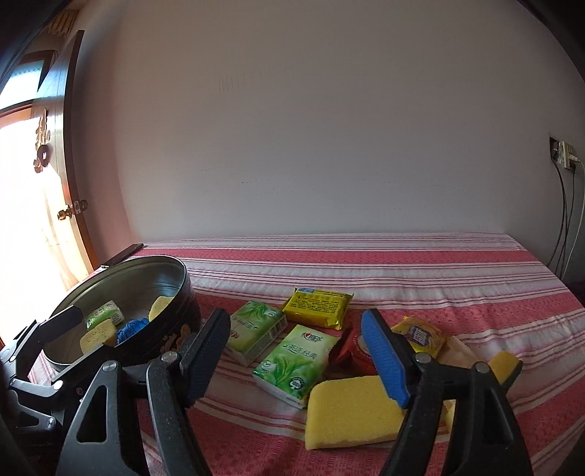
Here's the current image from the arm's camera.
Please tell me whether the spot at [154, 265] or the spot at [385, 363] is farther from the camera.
spot at [154, 265]
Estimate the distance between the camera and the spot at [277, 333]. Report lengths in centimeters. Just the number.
23.4
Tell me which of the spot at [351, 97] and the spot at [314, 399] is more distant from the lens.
spot at [351, 97]
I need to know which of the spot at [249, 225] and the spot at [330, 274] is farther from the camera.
spot at [249, 225]
